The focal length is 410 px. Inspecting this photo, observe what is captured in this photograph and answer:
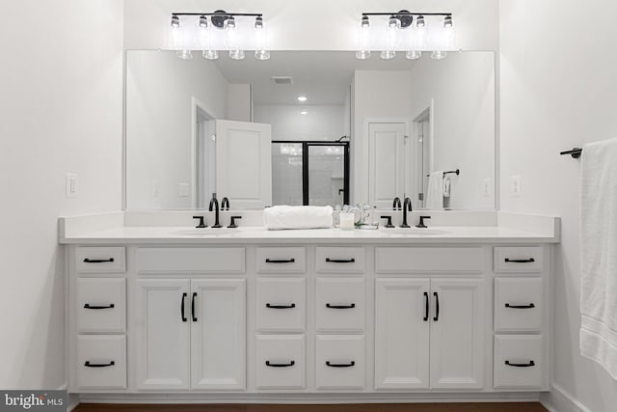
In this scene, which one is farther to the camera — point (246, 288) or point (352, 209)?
point (352, 209)

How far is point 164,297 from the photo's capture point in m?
2.01

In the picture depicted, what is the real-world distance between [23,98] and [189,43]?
121cm

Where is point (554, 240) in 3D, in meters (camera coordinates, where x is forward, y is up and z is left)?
(2.00, -0.17, -1.20)

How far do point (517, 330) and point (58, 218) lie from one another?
7.50ft

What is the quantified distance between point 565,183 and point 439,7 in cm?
143

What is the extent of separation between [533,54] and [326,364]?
1960mm

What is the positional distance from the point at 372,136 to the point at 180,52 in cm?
133

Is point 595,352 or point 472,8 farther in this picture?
point 472,8

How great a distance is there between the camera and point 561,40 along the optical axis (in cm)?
196

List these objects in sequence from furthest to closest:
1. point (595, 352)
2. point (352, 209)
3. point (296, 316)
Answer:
point (352, 209) → point (296, 316) → point (595, 352)

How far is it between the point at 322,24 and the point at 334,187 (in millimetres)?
1058

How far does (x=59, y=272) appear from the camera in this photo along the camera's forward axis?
197 cm

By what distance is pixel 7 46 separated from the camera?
1600 mm

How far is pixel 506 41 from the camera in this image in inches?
100

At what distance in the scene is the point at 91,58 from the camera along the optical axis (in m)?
2.22

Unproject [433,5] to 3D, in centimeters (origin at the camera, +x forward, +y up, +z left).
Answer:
(266, 130, -81)

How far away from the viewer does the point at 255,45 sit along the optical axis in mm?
2637

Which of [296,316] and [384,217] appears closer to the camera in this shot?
[296,316]

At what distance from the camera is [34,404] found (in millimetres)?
1744

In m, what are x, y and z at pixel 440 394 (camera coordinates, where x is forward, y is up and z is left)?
(2.09, -0.96, -0.67)

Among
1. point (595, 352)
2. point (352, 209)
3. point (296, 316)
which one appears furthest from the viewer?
point (352, 209)

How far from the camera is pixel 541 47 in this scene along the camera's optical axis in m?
2.13
